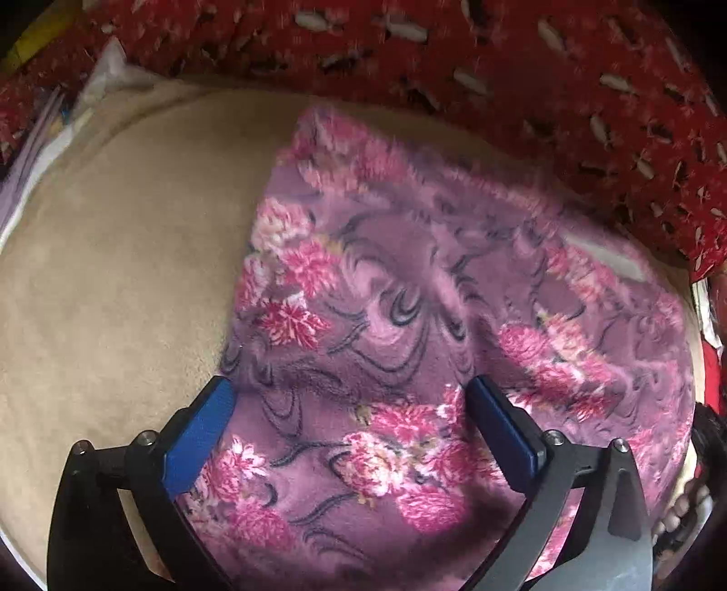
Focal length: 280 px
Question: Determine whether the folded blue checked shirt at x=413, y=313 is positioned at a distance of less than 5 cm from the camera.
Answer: not found

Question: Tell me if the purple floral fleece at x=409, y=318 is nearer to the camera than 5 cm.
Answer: no

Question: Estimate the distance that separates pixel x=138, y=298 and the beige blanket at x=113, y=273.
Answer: 2.7 cm

